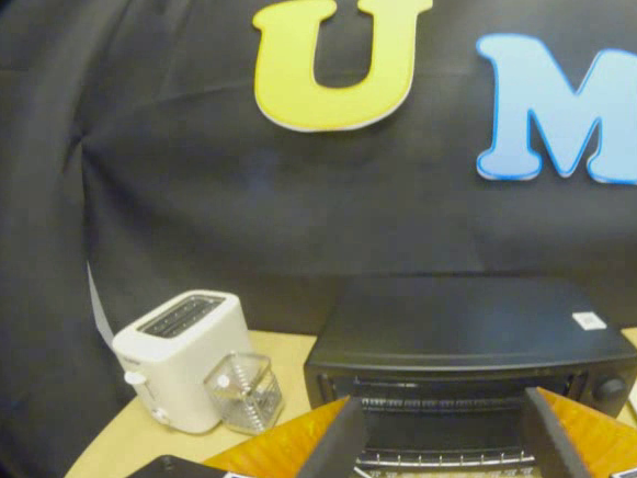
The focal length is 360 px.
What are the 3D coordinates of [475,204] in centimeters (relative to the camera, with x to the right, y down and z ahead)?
(26.4, -6.9, 55.1)

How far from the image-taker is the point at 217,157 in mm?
665

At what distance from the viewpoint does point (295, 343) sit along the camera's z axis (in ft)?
2.279

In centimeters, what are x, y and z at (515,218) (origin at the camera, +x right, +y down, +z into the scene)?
(33.7, -4.2, 53.4)

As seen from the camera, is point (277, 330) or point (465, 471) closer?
point (465, 471)

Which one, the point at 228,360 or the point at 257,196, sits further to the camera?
the point at 257,196

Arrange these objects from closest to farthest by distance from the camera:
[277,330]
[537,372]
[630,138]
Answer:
[537,372] → [630,138] → [277,330]

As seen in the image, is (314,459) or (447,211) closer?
(314,459)

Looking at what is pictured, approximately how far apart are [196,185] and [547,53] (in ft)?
2.379

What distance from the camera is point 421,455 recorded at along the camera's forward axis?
0.339 metres

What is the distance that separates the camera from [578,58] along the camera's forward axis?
1.370ft

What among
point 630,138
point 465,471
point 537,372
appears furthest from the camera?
point 630,138

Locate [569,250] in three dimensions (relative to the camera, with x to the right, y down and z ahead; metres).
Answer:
(0.445, 0.024, 0.511)

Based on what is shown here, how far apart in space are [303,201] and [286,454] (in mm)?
562

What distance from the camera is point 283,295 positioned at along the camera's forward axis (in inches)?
27.77

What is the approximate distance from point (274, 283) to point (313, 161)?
27.8 cm

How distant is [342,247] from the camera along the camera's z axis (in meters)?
0.639

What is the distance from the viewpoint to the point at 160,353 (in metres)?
0.398

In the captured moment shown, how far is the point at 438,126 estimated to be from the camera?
538 millimetres

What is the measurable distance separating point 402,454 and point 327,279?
0.388 metres

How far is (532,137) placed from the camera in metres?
0.494

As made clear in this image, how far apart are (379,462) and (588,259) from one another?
534 millimetres

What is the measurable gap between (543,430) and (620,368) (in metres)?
0.250
